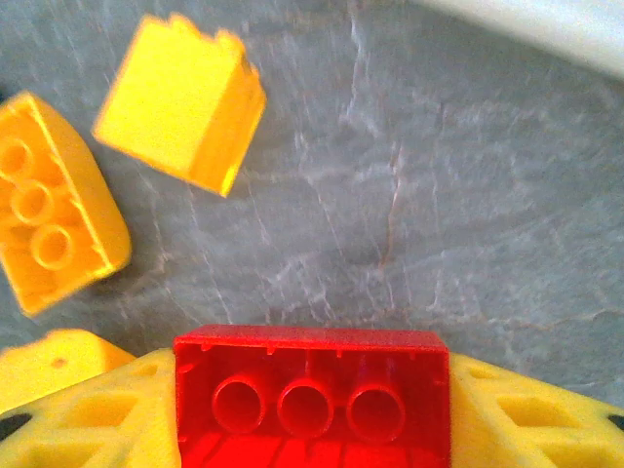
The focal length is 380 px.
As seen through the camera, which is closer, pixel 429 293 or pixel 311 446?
pixel 311 446

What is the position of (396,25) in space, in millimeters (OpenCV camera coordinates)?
(28, -72, 133)

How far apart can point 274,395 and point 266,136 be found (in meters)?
0.085

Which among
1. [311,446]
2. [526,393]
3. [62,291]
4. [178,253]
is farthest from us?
[178,253]

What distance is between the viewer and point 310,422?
0.298ft

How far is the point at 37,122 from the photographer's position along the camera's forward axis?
0.398 ft

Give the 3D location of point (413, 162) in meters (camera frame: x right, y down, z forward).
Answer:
(0.033, -0.023, 0.128)

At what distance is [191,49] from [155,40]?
0.038 ft

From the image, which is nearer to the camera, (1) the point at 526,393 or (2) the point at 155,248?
(1) the point at 526,393

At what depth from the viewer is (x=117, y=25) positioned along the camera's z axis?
0.145m

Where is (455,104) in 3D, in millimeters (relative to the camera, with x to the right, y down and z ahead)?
(47, -43, 128)

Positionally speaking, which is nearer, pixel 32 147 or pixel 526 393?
pixel 526 393

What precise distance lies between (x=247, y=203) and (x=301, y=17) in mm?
70

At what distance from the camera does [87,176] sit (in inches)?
4.91

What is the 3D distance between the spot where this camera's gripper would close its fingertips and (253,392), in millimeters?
17

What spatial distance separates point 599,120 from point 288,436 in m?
0.134

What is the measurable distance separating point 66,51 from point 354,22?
0.112 meters

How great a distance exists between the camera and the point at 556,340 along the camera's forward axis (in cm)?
11.8

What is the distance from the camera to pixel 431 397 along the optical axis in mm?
87

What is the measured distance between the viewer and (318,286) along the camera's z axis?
0.420ft

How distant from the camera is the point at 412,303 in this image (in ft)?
0.407

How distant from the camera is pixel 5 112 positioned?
0.121 m

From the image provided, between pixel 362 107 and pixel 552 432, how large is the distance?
0.347 ft

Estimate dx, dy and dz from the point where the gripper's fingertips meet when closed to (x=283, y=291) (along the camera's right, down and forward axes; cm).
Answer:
(-1.1, -1.5, 3.6)

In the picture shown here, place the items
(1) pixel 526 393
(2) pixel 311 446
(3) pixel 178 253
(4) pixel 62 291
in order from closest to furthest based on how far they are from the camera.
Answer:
(1) pixel 526 393, (2) pixel 311 446, (4) pixel 62 291, (3) pixel 178 253

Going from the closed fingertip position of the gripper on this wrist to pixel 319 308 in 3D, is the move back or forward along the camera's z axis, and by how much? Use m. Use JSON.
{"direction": "forward", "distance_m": 0.034}

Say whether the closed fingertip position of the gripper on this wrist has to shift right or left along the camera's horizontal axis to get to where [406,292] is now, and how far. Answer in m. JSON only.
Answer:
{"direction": "right", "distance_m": 0.029}
